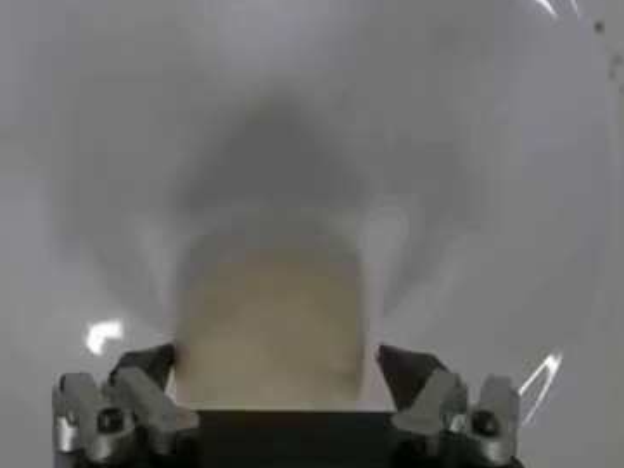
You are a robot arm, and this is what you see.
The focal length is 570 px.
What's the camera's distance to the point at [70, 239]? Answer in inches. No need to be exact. 9 inches
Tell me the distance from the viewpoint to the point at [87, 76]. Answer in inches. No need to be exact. 9 inches
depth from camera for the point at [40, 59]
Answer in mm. 219 millimeters
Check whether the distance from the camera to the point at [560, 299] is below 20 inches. yes
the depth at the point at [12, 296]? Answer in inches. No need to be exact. 9 inches
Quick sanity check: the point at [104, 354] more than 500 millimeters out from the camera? no
